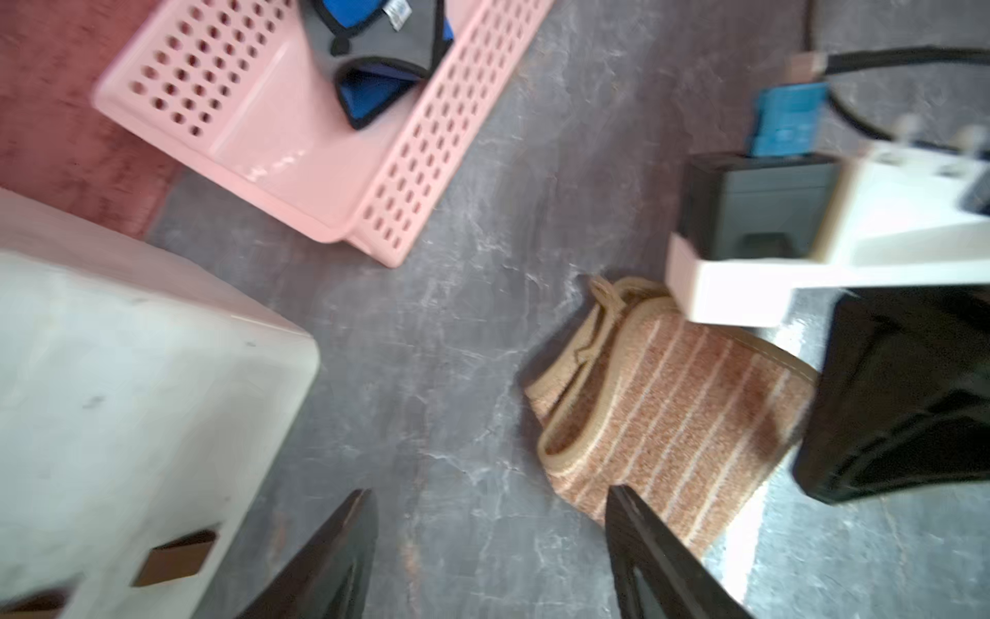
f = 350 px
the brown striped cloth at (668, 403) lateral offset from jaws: Right 0.109 m.
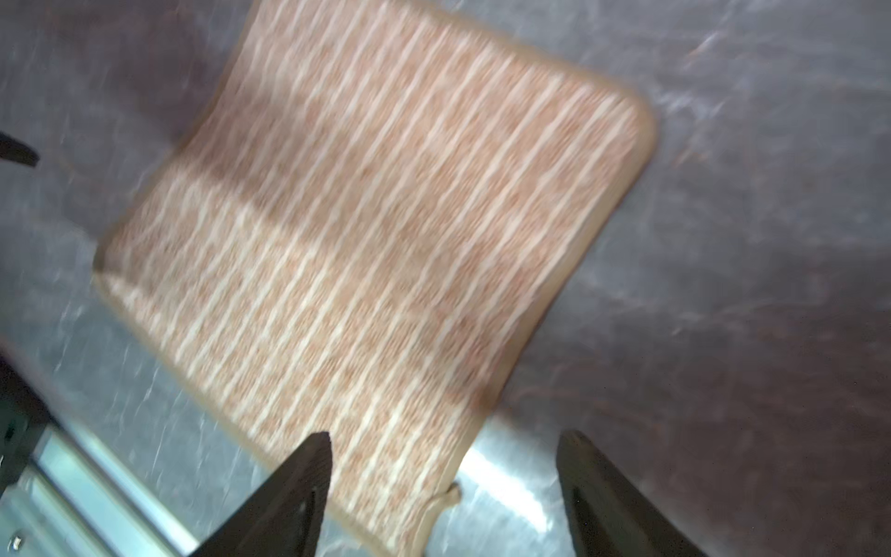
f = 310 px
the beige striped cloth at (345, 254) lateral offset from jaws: Left 0.055 m.
